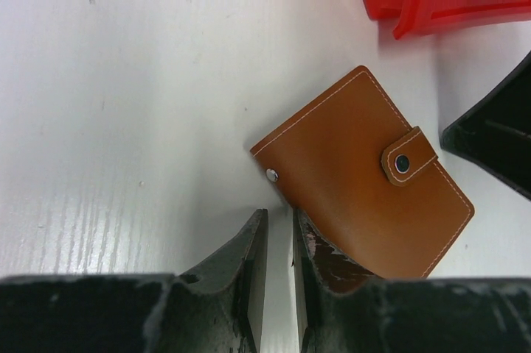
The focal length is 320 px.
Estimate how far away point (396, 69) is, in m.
0.192
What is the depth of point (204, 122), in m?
0.151
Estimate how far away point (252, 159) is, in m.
0.156
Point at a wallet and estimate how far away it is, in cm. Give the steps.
Pixel: (357, 184)
Edge pixels: (303, 107), (437, 263)
Size in pixels = sqrt((437 - 303)^2 + (263 - 107)^2) = 206 px
Actual size ≈ 10.7 cm
Depth = focal length * actual size / size in pixels = 320 * 10.7 / 206 = 16.6 cm
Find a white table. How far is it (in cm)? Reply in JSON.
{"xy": [114, 110], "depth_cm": 13.9}
